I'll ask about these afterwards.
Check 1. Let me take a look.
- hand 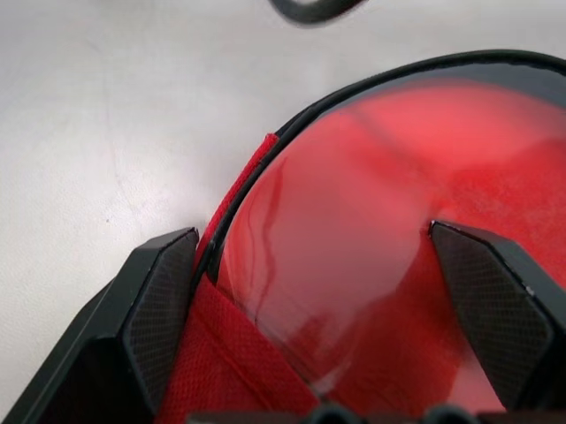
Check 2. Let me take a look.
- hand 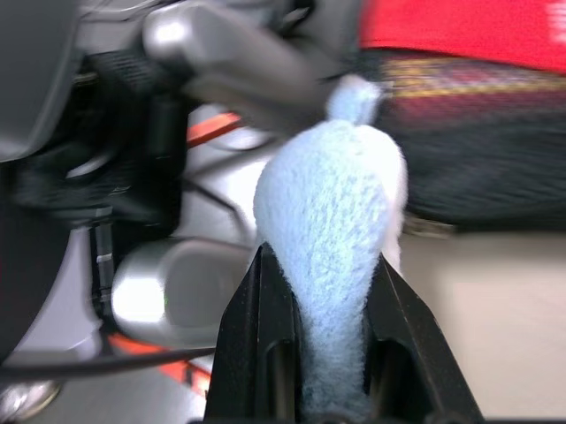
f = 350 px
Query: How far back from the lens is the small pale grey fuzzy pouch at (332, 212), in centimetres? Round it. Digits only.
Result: 7
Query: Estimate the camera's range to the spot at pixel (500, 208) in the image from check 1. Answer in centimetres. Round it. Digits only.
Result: 11
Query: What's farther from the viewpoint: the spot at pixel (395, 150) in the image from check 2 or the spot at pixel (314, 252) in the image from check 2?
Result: spot at pixel (395, 150) in the image from check 2
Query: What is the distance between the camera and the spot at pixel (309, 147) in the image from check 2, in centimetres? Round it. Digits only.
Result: 8
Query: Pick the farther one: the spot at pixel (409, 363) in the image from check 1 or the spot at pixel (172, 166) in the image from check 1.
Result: spot at pixel (172, 166) in the image from check 1
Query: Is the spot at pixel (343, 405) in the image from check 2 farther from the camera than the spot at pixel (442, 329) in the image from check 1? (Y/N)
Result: N
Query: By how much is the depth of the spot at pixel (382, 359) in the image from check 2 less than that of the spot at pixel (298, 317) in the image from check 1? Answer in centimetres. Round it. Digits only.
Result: 3
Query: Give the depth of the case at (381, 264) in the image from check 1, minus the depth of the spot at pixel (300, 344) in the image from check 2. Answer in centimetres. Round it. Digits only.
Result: 3
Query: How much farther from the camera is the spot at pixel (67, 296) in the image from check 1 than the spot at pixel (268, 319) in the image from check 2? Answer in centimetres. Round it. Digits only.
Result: 4
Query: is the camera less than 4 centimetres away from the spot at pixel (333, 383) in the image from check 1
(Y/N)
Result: N
